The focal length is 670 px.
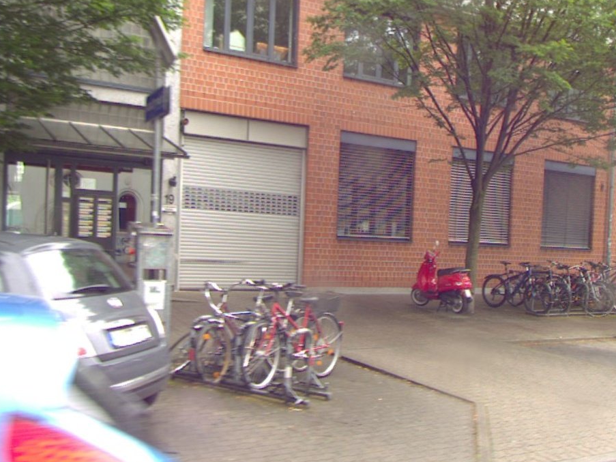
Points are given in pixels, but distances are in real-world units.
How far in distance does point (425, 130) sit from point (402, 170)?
119 centimetres

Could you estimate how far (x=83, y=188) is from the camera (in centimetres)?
1346

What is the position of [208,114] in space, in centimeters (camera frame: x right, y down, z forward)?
(-219, -243, 1472)

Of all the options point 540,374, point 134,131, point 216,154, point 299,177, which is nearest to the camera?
point 540,374

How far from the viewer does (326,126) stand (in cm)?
1622

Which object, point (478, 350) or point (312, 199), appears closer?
point (478, 350)

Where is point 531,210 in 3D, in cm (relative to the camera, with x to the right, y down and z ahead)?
(652, -56, 2004)

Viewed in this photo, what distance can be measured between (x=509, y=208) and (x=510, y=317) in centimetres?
710

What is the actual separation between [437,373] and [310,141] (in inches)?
351

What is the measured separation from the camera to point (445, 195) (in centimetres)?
1828

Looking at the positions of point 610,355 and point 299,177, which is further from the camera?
point 299,177

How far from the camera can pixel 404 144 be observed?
17.5m

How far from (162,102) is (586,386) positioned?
5.61 metres

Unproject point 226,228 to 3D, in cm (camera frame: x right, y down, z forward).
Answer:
(-184, -5, 1505)

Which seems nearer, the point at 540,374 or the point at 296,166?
the point at 540,374

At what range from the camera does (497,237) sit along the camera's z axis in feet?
63.9

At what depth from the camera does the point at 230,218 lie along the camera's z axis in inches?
595

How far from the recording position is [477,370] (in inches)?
325

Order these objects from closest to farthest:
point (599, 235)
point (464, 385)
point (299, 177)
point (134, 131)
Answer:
1. point (464, 385)
2. point (134, 131)
3. point (299, 177)
4. point (599, 235)

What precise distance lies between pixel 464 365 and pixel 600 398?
1638mm

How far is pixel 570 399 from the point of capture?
7.00 m

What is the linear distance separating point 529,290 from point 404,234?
400cm

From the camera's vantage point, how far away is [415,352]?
9105 mm
